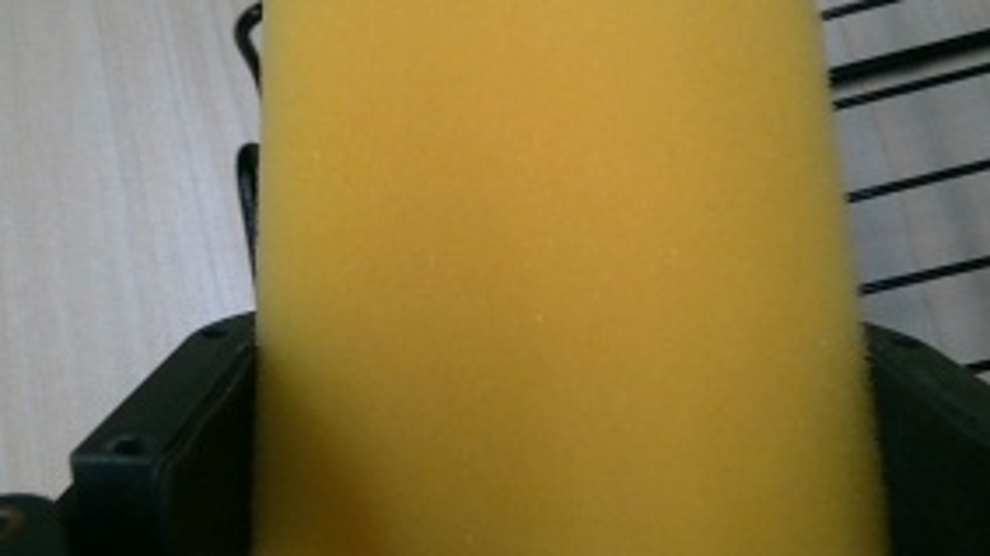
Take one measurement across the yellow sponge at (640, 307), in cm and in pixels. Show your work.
True span: about 6.4 cm
Endpoints: (260, 307), (855, 307)
Span in pixels = 855 - 260 = 595 px
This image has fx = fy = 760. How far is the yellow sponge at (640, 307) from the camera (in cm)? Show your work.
Distance from the camera = focal length * true span / span in pixels = 760 * 6.4 / 595 = 8.2 cm
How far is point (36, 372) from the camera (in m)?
0.192
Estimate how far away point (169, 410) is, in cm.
7.1
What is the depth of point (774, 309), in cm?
8.0
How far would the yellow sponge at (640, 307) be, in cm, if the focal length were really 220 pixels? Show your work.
Distance from the camera = focal length * true span / span in pixels = 220 * 6.4 / 595 = 2.4 cm
